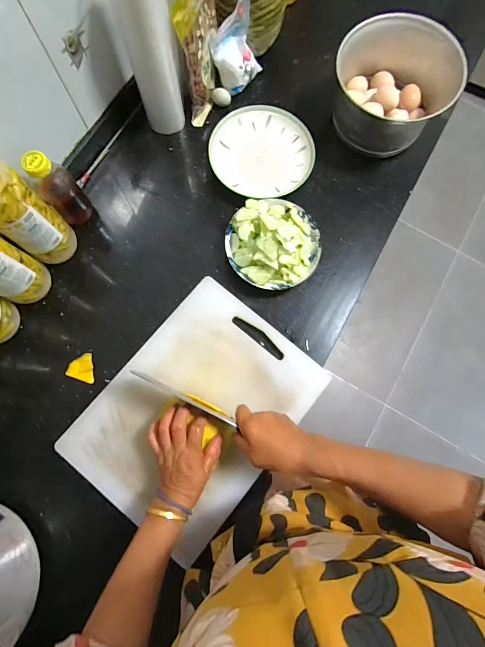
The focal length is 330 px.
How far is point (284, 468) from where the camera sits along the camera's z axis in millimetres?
403

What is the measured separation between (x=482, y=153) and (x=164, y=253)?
174.7cm

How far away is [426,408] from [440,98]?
125.1 cm

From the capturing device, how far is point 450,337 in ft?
4.669

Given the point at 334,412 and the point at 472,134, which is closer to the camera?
the point at 334,412

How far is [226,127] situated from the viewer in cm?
64.5

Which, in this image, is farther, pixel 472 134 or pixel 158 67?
pixel 472 134

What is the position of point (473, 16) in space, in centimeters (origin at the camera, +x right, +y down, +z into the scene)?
(62.0, -82.3, 87.9)

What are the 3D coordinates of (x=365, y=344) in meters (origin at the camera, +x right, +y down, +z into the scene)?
(0.511, 0.086, 1.363)

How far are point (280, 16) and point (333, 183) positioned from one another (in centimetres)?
34.4

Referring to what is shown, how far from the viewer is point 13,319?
21.93 inches

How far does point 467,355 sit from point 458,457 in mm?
436

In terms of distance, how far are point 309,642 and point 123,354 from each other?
488 millimetres

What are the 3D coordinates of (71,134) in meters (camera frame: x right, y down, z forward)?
(-0.307, -0.339, 0.588)

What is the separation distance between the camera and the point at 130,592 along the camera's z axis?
1.164ft

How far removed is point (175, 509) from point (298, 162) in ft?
2.089

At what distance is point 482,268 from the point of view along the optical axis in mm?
1390

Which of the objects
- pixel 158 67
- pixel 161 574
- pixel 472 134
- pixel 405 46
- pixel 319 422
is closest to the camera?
pixel 161 574

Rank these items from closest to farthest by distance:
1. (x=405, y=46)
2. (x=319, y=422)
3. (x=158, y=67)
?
(x=158, y=67) < (x=405, y=46) < (x=319, y=422)

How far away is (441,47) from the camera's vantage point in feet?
1.898

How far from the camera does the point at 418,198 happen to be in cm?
165.3

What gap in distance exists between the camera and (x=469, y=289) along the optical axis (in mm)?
1422

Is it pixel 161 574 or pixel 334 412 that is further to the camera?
pixel 334 412
